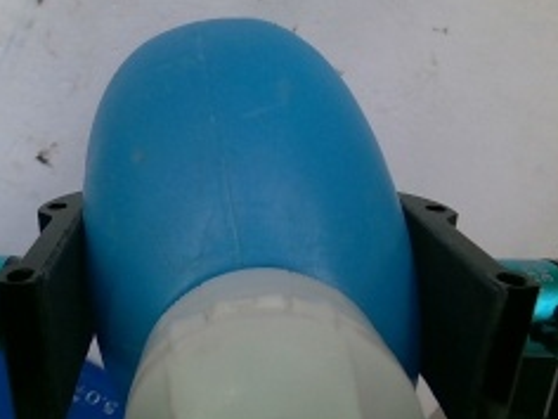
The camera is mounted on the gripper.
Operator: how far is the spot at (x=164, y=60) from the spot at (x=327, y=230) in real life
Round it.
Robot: ~2 in
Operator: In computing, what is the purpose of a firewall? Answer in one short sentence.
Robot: A firewall filters network traffic to block unwanted connections.
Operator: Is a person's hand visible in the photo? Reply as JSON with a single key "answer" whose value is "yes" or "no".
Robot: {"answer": "no"}
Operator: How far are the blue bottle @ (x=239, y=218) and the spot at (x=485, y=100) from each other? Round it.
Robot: approx 9 in
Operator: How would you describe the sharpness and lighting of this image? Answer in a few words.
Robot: Slightly soft, with dull, even lighting
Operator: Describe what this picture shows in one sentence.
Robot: A rounded blue bottle with a whitish cap sits between two black gripper fingers, against a pale, speckled surface.
